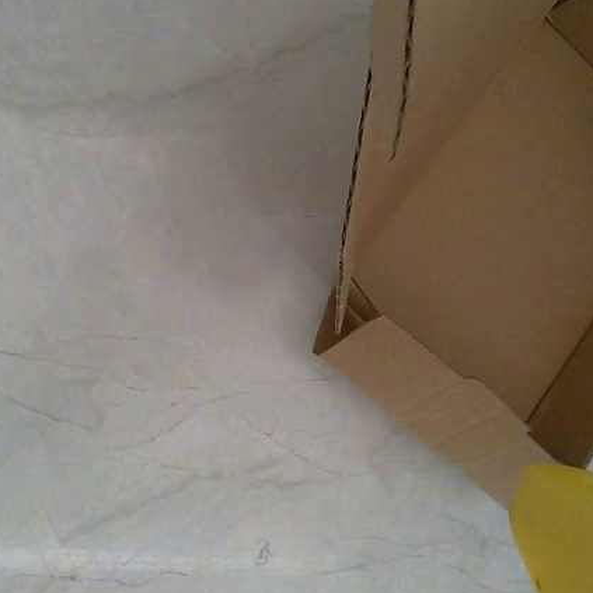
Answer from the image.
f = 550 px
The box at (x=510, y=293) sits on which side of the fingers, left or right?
Right.
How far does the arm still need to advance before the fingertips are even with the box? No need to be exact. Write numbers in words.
Twenty centimetres.
